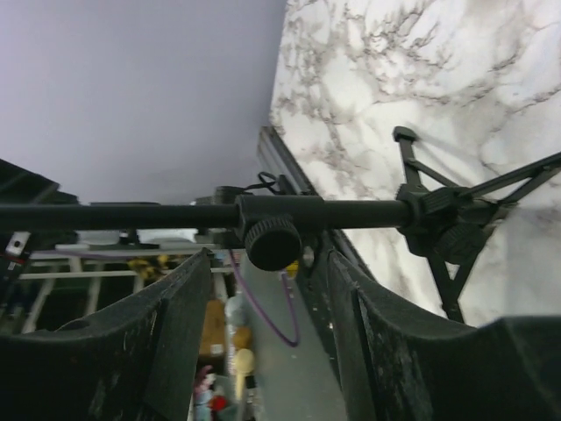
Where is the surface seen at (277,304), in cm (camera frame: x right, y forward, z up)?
(-1.0, 63.9, -17.1)

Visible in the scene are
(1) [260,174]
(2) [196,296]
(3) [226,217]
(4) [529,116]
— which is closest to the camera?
(2) [196,296]

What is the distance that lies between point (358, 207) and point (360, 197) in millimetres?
191

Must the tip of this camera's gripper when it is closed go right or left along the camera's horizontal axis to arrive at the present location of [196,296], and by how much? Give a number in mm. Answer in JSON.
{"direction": "left", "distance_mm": 25}

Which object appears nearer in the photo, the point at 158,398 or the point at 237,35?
the point at 158,398

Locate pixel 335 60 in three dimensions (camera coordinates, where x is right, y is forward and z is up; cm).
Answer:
(6.3, 41.3, 18.2)

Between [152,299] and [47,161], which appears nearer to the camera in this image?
[152,299]

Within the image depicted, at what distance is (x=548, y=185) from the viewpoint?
178 millimetres

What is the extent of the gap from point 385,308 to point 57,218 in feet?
0.41

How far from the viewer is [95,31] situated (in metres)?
0.58

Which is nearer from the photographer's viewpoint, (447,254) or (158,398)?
(158,398)

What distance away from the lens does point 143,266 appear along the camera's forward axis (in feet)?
7.74

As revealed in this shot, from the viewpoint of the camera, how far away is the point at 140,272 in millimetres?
2387

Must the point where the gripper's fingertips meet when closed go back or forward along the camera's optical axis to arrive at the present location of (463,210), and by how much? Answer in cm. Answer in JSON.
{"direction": "forward", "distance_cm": 2.1}

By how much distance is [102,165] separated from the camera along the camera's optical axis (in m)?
0.70

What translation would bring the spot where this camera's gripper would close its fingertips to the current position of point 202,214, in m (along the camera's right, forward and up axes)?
(-0.030, 0.004, 0.019)

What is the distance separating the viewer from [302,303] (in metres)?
0.51

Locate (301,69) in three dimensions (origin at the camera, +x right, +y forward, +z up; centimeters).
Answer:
(2.9, 52.1, 21.6)

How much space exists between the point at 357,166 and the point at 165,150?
49.0 centimetres

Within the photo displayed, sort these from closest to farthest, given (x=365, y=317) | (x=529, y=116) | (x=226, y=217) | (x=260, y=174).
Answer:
(x=365, y=317) → (x=226, y=217) → (x=529, y=116) → (x=260, y=174)

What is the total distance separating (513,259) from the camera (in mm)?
196

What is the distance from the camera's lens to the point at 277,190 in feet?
1.98

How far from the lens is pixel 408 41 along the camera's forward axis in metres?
0.28

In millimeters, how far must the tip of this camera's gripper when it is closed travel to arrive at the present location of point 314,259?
321

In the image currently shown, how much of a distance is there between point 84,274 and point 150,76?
235.4cm

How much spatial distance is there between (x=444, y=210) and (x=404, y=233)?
0.97 inches

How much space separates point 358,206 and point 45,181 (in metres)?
0.24
